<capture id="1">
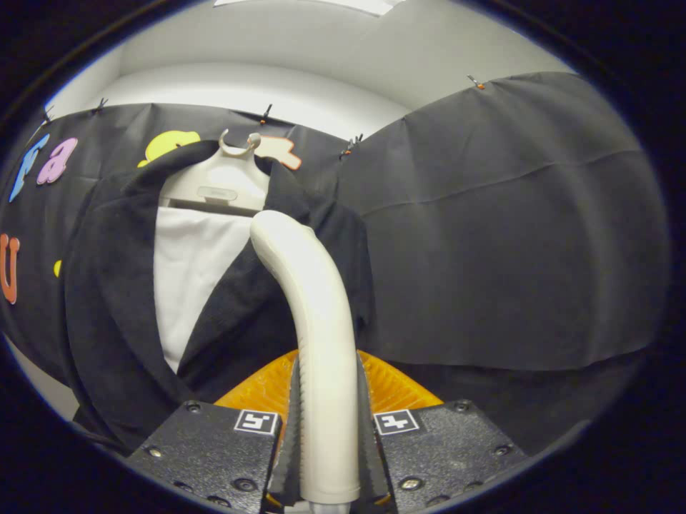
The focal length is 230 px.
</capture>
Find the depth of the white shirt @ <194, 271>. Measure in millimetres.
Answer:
Its depth is about 185mm.
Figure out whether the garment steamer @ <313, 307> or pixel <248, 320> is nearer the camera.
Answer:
the garment steamer @ <313, 307>
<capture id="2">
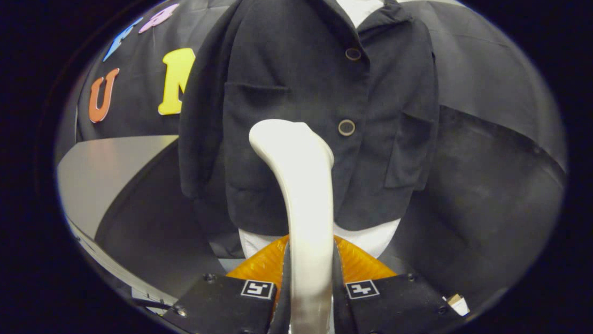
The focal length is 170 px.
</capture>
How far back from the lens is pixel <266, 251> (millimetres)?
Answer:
109mm from the camera.
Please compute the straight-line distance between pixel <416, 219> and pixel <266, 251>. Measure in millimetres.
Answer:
Somewhere around 598mm.
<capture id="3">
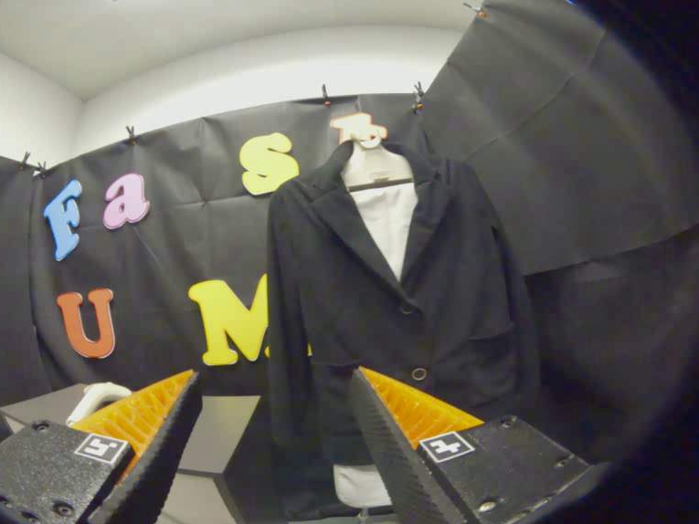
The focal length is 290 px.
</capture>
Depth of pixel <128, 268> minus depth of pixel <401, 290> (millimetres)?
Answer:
305mm, approximately.
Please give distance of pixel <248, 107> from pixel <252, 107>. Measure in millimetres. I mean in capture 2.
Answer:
5mm or so.
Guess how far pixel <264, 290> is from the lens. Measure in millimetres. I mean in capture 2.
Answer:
Its depth is about 58mm.
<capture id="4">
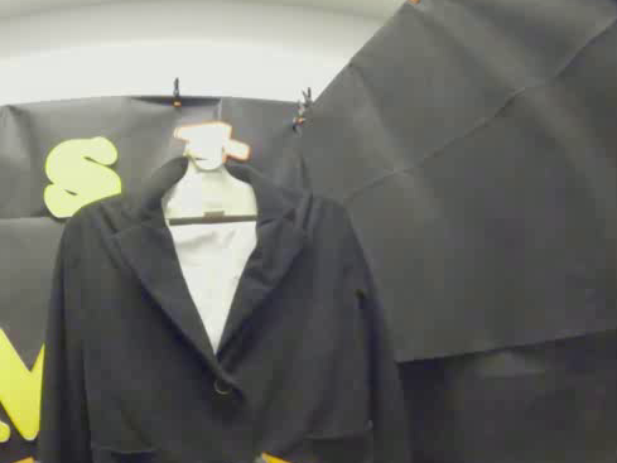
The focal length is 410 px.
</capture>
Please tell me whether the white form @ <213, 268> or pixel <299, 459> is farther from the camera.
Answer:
That's the white form @ <213, 268>.
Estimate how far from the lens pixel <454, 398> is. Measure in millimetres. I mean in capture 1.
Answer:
The camera is 307mm from pixel <454, 398>.
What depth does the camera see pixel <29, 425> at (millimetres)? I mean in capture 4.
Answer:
That's 596mm.
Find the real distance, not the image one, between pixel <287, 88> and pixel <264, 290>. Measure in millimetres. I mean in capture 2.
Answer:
Approximately 213mm.
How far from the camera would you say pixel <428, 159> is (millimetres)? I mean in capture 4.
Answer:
735mm, roughly.
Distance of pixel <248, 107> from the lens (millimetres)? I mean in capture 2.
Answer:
Estimated at 189mm.
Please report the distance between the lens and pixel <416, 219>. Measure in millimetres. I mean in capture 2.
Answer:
It's roughly 479mm from the lens.
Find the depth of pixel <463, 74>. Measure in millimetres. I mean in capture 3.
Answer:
It's about 657mm away.
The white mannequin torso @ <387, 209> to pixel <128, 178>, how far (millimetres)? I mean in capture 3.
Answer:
930mm or so.
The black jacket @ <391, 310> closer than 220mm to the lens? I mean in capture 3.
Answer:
No.
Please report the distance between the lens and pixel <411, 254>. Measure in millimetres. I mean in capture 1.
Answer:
It's about 451mm away.
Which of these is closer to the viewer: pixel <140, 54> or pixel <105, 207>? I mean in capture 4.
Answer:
Pixel <105, 207> is closer to the camera.
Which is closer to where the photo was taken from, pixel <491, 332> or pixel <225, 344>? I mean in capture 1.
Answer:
Pixel <225, 344> is closer.
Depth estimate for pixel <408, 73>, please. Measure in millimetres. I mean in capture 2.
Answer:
About 196mm.
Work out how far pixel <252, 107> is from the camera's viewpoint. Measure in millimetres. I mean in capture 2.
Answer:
Close to 189mm.
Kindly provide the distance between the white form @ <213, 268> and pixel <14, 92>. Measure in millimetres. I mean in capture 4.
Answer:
~1280mm
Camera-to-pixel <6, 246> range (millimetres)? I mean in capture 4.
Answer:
That's 725mm.
